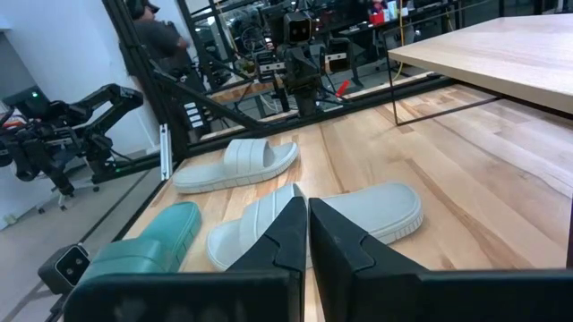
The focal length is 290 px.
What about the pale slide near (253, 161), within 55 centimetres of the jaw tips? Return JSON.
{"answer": true}
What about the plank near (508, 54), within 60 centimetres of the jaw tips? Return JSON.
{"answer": true}
